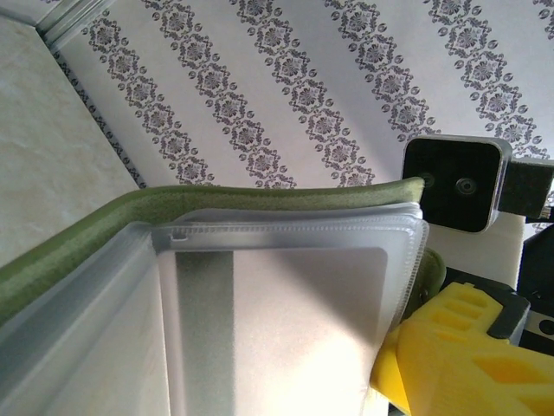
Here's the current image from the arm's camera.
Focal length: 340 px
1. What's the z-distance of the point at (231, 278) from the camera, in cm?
Somewhere near 8.0 centimeters.
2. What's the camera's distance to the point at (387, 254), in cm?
Looks like 8.4 centimeters.
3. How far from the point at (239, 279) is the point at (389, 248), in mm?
Around 37 millimeters.
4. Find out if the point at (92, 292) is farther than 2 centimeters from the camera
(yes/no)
yes
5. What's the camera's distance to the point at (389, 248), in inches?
Around 3.3 inches.
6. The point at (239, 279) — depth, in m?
That's 0.080 meters.
